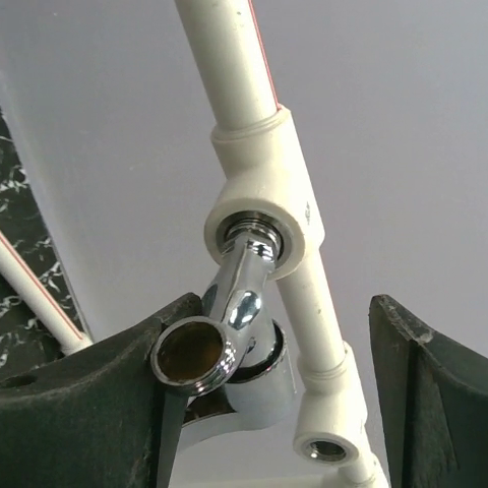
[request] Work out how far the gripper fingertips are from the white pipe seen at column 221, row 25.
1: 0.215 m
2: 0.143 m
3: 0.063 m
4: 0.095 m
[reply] 4: 0.095 m
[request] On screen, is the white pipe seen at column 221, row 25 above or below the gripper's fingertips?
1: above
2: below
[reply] 1: above
